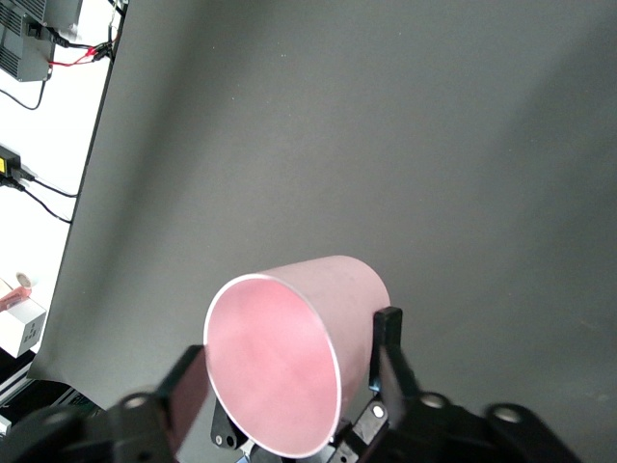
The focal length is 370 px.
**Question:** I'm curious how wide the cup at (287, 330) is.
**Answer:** 72 millimeters

